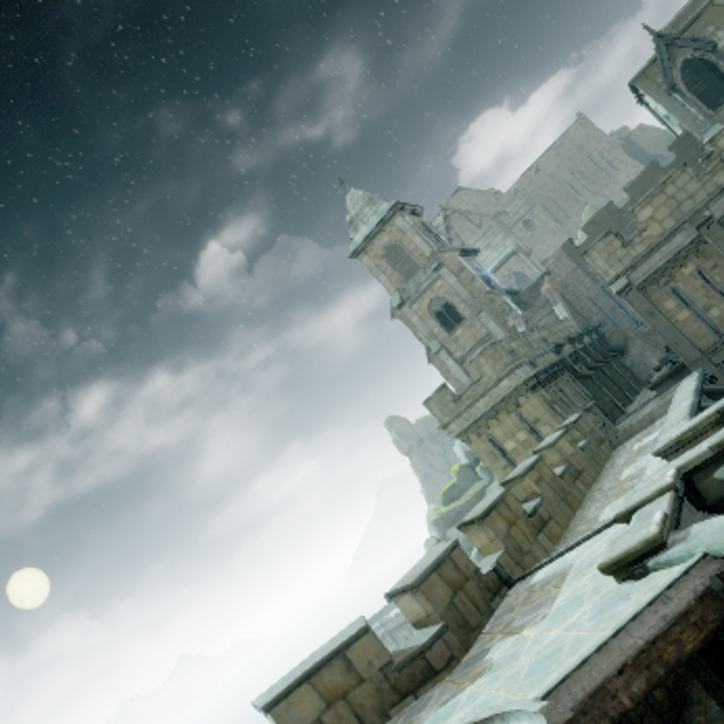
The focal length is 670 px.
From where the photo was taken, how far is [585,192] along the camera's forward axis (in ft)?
271

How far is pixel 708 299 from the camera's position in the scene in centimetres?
2688

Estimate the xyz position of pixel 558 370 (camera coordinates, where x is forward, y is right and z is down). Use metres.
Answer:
(34.07, 9.07, 0.64)

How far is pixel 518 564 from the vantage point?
14.9 meters

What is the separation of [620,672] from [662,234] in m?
22.4

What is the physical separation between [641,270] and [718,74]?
3128 cm

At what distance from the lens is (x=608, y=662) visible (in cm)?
742

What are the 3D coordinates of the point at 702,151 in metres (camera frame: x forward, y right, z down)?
(44.02, 19.10, -11.77)

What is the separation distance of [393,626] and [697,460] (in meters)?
59.9

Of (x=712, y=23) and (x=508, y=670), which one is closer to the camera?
(x=508, y=670)

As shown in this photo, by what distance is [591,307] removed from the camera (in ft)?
161

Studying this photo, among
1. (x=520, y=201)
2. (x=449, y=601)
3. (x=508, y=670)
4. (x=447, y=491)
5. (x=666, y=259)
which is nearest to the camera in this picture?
(x=508, y=670)

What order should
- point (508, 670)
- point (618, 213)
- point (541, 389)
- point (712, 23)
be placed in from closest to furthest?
point (508, 670)
point (541, 389)
point (712, 23)
point (618, 213)

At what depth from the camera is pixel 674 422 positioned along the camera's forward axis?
17706 mm

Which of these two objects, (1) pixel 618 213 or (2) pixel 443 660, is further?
(1) pixel 618 213

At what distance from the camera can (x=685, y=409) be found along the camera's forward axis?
60.6ft

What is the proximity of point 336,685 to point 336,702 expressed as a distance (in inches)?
10.4

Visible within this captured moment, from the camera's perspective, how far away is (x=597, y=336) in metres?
46.0

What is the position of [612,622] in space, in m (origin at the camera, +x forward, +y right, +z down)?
(8.24, 2.92, 3.15)

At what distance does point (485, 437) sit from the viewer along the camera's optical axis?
29.7 m

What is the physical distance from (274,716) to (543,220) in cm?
7767

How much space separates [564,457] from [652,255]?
9618 mm

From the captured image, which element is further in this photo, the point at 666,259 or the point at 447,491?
the point at 447,491
